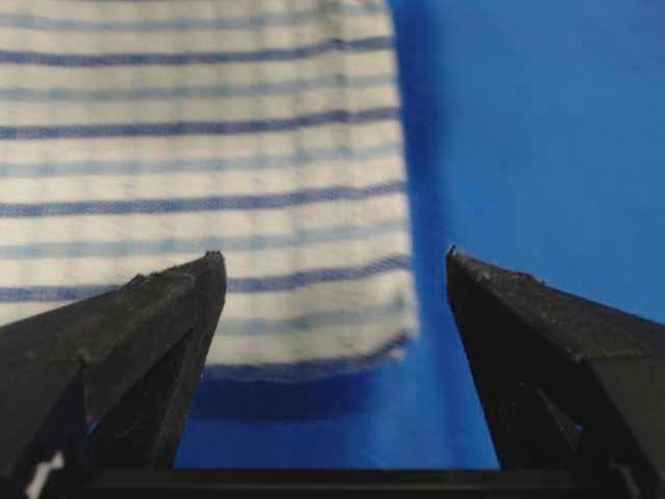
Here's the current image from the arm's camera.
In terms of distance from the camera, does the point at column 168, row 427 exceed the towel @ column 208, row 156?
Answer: no
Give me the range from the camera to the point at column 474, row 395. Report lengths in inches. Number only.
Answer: 7.6
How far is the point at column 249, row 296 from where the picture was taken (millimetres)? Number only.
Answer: 192
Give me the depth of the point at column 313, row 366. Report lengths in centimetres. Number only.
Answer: 18.2
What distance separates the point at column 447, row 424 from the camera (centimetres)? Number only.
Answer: 19.0
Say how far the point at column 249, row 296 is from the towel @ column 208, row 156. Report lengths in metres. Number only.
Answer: 0.049
